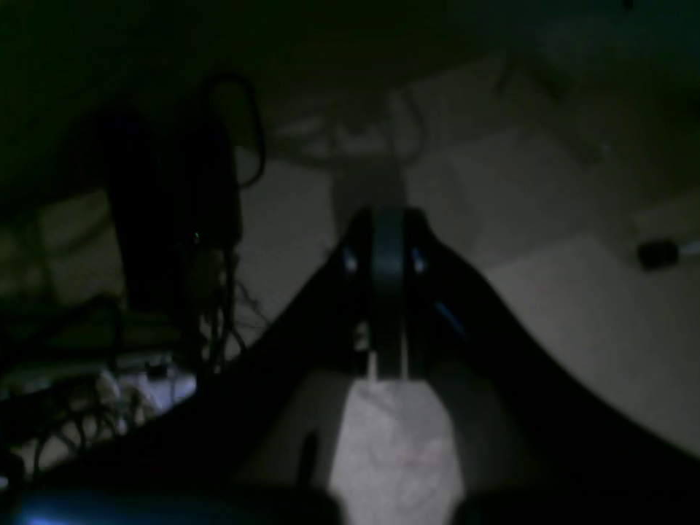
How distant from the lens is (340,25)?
6.22 inches

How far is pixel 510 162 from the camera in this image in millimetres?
156

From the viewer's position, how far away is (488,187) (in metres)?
0.156

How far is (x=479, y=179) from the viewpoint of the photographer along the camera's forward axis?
0.156 meters

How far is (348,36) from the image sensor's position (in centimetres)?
15.8
